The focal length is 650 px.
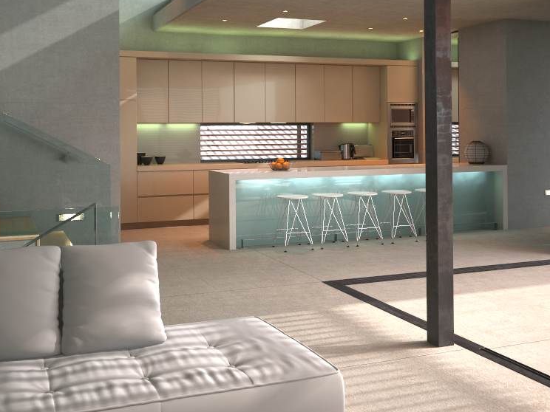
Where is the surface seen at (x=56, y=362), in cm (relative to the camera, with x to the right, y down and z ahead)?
(-98, 70, 299)

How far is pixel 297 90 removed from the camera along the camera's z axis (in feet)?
34.2

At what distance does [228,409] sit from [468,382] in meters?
1.72

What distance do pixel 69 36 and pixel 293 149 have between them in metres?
5.07

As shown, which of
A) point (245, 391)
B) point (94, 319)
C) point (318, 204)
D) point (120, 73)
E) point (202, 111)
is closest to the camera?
point (245, 391)

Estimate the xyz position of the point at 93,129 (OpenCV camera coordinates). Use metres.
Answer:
(-1.99, -0.83, 7.01)

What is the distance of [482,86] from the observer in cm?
964

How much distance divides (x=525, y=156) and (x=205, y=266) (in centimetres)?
515

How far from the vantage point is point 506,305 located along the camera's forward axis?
555 centimetres

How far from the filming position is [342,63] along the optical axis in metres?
10.5

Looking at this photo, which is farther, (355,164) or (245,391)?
(355,164)

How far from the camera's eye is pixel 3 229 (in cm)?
355

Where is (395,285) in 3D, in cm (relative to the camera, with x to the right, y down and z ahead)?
(110, 72, 620)

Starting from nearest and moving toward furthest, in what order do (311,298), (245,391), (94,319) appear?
(245,391), (94,319), (311,298)

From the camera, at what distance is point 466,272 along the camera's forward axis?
6725mm

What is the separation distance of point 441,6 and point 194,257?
4182 mm

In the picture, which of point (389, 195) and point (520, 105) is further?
point (520, 105)

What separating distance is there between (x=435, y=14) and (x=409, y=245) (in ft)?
14.3

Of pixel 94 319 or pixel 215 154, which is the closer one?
pixel 94 319

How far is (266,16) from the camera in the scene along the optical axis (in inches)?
339

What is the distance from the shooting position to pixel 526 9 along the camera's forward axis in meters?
8.44

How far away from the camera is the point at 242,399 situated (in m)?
2.70

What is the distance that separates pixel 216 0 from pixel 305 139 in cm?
412
